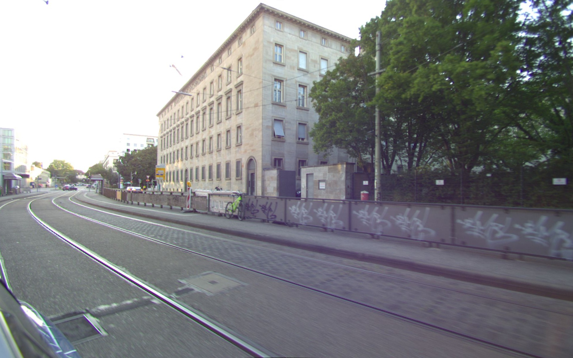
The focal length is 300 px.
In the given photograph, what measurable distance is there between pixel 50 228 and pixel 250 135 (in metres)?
25.1

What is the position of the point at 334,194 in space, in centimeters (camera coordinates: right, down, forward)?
(400, 120, 2252)

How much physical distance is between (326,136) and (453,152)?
28.7ft

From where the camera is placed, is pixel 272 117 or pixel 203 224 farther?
pixel 272 117

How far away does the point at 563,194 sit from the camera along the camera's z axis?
13127mm

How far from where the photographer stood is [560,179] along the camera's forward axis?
12390 millimetres

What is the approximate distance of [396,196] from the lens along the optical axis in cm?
1853

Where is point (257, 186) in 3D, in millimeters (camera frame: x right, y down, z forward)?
(-2710, 879, 32325)

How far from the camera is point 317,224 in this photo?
8913 millimetres

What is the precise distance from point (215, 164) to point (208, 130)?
250 inches

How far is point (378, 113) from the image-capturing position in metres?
18.2

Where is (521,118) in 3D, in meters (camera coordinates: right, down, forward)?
(12.72, -3.06, 15.80)

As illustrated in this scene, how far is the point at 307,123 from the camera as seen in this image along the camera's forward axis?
35.0m

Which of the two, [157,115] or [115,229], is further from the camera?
[157,115]

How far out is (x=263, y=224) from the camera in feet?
34.3

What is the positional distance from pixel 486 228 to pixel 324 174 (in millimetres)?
17887

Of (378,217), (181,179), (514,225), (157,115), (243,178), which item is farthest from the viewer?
(157,115)

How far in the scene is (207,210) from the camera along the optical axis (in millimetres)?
13998

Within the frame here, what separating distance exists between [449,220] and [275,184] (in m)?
23.8

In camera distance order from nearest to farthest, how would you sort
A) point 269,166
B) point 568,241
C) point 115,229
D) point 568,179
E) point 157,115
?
1. point 568,241
2. point 115,229
3. point 568,179
4. point 269,166
5. point 157,115

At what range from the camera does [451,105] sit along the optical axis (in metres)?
13.3

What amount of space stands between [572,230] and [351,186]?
1654 cm

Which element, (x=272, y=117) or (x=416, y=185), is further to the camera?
(x=272, y=117)
